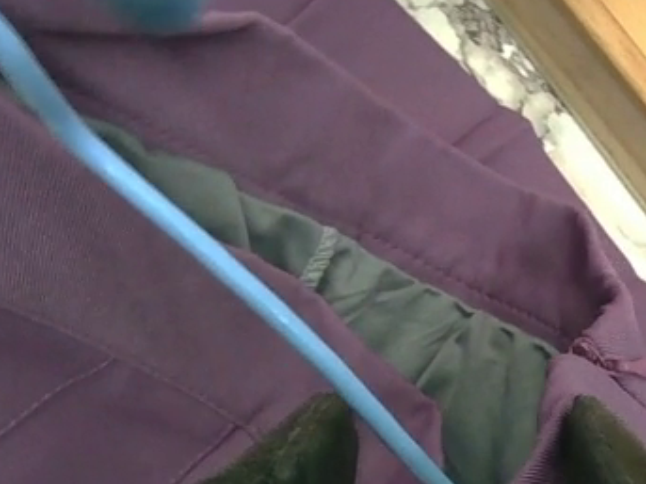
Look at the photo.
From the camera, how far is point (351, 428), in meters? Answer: It's 0.141 meters away.
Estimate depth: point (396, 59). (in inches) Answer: 15.5 inches from the camera.
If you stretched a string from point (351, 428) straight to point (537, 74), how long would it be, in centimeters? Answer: I'd say 30.6 centimeters.
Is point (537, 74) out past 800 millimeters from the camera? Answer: Nope
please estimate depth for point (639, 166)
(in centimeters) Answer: 36.6 centimeters from the camera.
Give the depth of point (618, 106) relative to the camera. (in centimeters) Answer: Its depth is about 35.9 centimeters.
